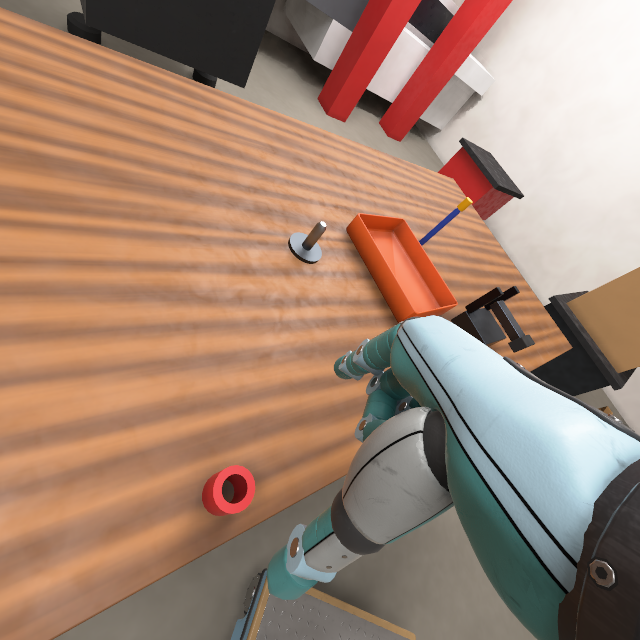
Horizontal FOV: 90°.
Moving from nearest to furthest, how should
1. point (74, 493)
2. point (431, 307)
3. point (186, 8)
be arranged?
point (74, 493), point (431, 307), point (186, 8)

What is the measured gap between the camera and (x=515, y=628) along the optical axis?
56.10 inches

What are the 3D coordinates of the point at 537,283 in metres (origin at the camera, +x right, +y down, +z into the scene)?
(2.675, -0.449, 3.917)

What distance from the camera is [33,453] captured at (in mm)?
277

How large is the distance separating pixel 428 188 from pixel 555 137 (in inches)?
146.88

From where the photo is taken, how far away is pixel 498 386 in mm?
84

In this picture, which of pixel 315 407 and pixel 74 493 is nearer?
pixel 74 493

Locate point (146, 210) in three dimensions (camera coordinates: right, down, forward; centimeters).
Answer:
(-25.4, -16.0, 46.6)

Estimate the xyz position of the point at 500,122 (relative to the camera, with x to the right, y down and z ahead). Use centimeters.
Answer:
(230.4, -252.1, 406.6)

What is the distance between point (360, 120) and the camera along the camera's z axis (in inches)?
145.82

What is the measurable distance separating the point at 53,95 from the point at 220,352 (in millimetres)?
472

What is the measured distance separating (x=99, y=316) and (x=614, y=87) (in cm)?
494.8

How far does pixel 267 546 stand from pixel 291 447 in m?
0.910

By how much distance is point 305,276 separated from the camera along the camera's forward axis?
0.579 m

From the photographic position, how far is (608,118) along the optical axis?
3.300m

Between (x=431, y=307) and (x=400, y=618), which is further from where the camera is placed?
(x=400, y=618)

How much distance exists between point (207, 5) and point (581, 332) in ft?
9.162

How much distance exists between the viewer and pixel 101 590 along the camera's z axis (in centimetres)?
25.8

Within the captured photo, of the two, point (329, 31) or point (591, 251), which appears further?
point (591, 251)

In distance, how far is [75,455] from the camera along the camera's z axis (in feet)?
0.954

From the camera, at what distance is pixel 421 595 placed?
4.170 feet

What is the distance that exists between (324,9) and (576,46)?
9.228 feet

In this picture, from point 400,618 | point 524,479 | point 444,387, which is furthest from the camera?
point 400,618
